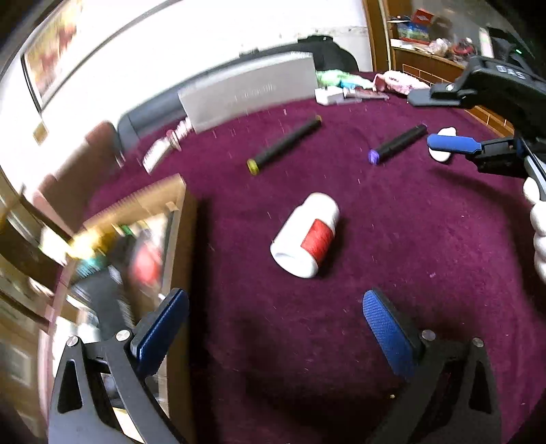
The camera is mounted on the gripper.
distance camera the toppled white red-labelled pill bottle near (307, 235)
Roughly 13.2 cm

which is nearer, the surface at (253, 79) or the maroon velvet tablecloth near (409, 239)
The maroon velvet tablecloth near (409, 239)

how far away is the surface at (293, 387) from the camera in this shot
Roughly 10.2 cm

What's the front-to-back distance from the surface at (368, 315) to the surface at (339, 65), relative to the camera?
Roughly 92.9 cm

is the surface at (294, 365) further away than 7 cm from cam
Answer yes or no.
Yes

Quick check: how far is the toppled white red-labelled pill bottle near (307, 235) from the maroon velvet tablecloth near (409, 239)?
Roughly 8.9 cm

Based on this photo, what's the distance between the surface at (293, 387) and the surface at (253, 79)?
Roughly 45.4 cm

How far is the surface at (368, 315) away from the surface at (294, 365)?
Roughly 5.6 cm

